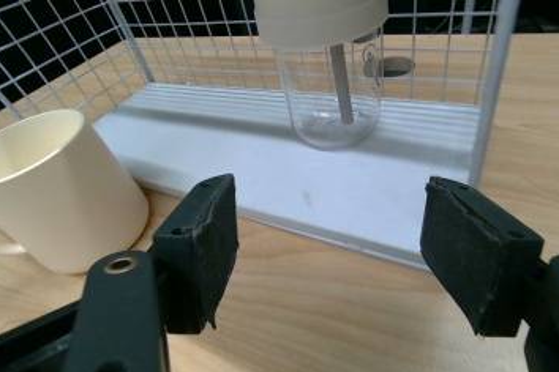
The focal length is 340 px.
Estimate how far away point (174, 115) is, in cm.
36.1
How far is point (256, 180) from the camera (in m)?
0.259
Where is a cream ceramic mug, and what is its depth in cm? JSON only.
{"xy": [56, 193], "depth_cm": 20.2}
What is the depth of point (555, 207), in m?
0.211
